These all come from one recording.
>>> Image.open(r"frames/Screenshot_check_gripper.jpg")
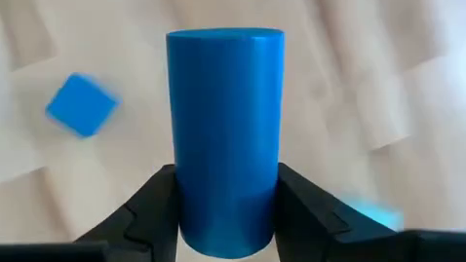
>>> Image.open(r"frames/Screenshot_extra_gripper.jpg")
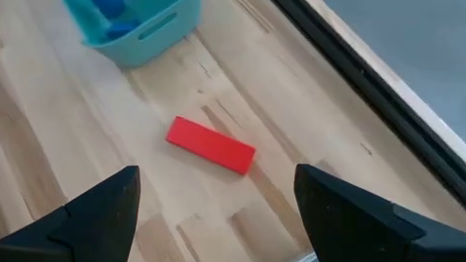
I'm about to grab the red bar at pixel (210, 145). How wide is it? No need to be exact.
approx. 3 centimeters
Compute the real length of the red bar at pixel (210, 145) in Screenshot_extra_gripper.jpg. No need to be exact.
approx. 9 centimeters
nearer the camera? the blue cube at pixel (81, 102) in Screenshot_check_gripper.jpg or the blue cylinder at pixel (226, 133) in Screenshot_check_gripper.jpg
the blue cylinder
